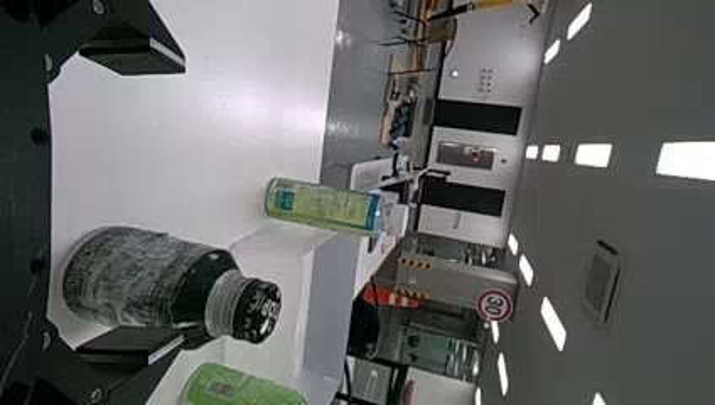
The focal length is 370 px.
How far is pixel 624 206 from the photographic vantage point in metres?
3.63

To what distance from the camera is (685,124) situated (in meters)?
2.94

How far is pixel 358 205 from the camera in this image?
1.435ft

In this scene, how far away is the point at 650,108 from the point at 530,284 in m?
3.68

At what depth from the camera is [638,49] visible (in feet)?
12.91

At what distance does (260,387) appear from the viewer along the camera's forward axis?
0.38 metres

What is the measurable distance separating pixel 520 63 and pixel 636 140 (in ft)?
15.78

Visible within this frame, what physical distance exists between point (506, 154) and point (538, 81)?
1663 mm

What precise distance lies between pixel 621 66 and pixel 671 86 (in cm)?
123.7

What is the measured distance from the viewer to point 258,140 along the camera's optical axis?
16.87 inches

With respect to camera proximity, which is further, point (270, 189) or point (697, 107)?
point (697, 107)

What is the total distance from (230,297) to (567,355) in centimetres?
517.2

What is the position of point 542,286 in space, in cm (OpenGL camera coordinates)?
(286.5, -132.2, -564.8)

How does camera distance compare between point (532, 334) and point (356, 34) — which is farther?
point (532, 334)

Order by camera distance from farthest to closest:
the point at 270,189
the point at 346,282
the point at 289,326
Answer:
the point at 346,282 → the point at 270,189 → the point at 289,326

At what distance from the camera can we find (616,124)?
13.608 ft

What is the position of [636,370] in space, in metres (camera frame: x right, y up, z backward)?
(2.315, -1.408, -3.002)

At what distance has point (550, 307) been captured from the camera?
16.945 feet

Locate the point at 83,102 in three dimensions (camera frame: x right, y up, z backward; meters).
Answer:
(-0.169, 0.061, -0.223)

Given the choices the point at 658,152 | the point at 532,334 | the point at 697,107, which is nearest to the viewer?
the point at 697,107

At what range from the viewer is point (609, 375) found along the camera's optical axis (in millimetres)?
3376

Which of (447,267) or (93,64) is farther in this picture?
(447,267)

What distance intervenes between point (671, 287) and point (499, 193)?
19.548 feet
